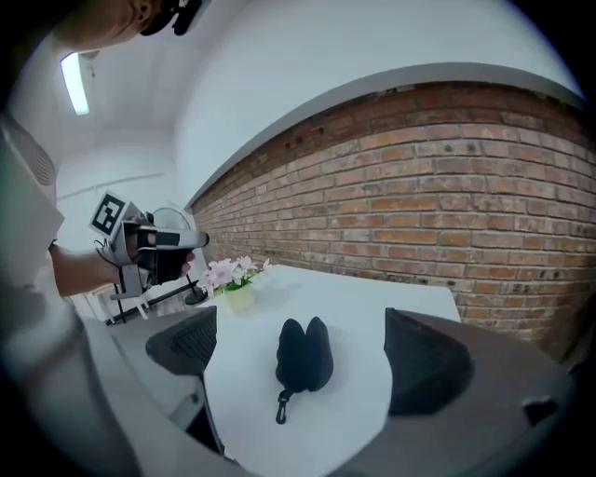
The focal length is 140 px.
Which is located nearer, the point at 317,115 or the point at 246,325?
the point at 246,325

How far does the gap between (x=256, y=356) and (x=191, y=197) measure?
1.901m

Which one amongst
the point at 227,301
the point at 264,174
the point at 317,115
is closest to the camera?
the point at 227,301

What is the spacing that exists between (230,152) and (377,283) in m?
1.004

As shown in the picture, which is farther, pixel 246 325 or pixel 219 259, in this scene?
pixel 219 259

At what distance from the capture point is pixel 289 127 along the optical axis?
53.6cm

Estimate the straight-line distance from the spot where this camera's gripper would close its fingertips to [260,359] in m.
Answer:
0.269

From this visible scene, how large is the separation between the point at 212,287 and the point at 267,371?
27.0 centimetres

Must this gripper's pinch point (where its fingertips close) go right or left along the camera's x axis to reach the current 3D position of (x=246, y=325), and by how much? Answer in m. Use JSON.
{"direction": "left", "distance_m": 0.140}

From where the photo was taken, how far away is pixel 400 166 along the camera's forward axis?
14.89 inches

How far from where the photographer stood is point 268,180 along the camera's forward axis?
77.5cm

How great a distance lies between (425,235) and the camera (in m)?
0.384

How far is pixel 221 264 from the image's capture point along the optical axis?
1.339 ft

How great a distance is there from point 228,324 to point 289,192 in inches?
24.98

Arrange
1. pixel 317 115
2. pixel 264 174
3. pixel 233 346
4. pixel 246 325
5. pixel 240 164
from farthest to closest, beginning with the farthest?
pixel 240 164
pixel 264 174
pixel 317 115
pixel 246 325
pixel 233 346

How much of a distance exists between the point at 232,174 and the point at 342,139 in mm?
880

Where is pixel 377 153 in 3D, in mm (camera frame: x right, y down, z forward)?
(289, -311, 412)

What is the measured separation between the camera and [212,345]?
0.067 metres

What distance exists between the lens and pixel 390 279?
49.6 centimetres

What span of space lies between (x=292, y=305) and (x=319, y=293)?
0.104 metres

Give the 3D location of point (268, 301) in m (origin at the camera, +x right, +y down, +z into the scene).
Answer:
(-0.099, 0.217, 0.476)

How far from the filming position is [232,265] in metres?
0.400

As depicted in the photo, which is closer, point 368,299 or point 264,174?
point 368,299

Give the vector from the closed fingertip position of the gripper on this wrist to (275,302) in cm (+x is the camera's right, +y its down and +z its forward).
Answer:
(-6.6, 16.1, 35.8)

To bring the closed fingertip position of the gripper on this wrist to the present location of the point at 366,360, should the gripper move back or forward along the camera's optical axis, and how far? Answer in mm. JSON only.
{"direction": "forward", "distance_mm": 109}

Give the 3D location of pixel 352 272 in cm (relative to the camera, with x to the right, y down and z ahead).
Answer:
(25.2, 14.2, 59.9)

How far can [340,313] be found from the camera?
1.200 ft
